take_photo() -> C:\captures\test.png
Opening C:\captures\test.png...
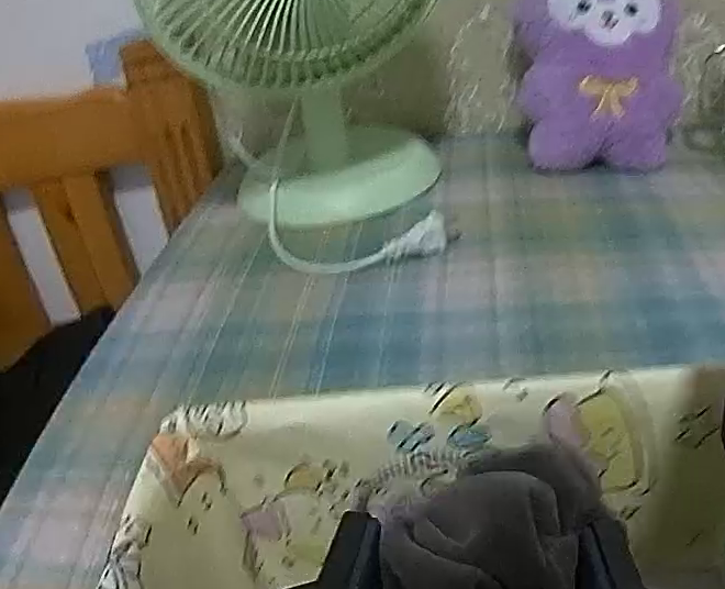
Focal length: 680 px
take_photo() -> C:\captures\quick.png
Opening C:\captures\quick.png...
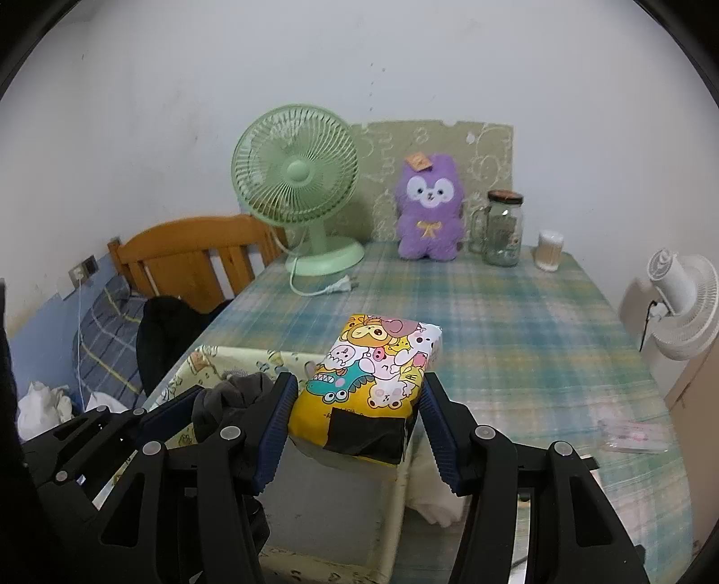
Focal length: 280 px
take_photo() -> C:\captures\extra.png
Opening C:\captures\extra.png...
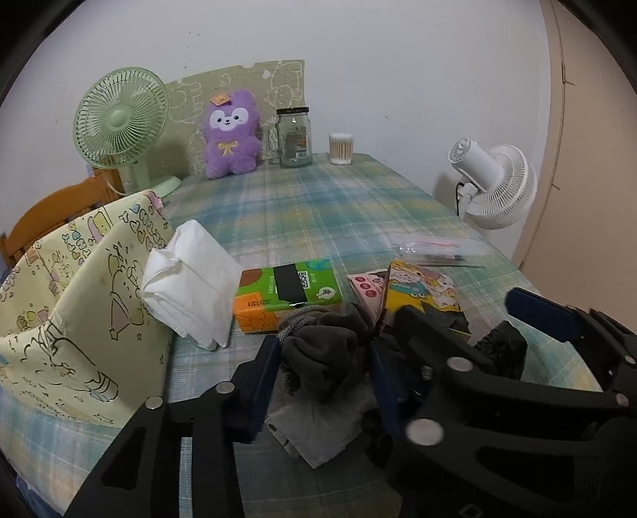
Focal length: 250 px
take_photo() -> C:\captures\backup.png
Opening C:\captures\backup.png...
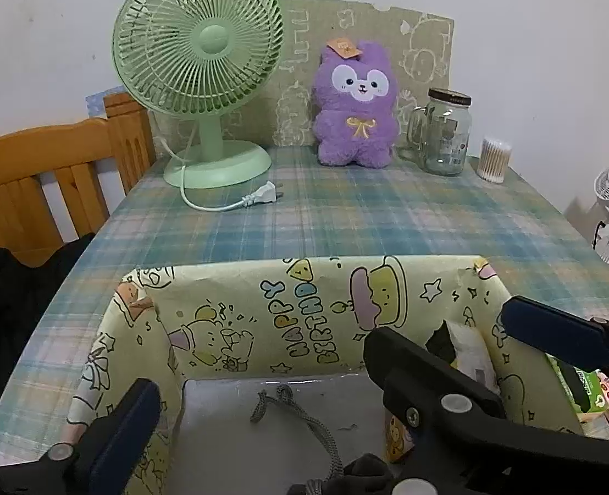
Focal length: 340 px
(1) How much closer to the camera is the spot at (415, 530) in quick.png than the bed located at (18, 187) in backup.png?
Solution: 0.396 m
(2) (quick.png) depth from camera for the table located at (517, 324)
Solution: 0.347 m
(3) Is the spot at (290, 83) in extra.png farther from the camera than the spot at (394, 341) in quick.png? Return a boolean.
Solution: True
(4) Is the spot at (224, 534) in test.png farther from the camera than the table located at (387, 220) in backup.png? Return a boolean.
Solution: False
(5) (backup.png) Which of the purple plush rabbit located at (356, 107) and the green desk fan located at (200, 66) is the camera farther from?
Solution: The purple plush rabbit
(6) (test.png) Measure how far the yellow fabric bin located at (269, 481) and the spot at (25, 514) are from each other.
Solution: 0.186 m
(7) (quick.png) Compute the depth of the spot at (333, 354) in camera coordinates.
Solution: 0.125 m
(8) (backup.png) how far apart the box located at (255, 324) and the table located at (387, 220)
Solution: 0.265 m
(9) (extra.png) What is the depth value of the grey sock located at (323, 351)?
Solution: 0.106 m
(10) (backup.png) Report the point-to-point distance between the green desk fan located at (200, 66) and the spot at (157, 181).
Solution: 0.218 m
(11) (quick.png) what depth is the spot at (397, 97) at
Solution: 0.447 m
